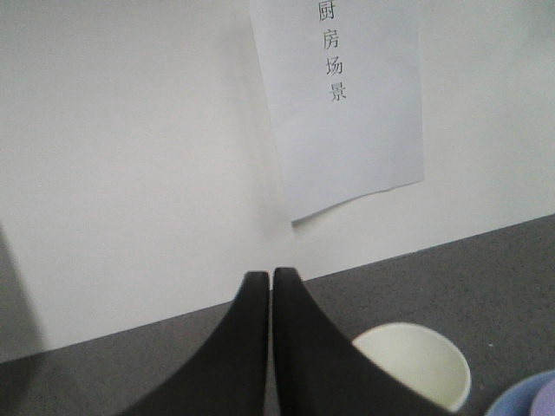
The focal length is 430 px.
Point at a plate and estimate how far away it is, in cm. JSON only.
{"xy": [515, 402], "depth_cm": 37.4}
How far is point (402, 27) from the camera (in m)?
0.538
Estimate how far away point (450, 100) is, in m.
0.585
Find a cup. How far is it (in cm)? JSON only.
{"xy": [411, 351], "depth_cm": 34.2}
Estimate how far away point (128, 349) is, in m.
0.615
